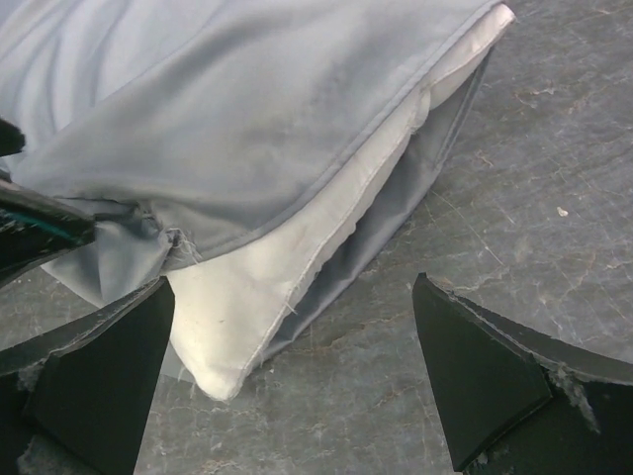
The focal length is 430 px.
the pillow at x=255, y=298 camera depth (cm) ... 24.3
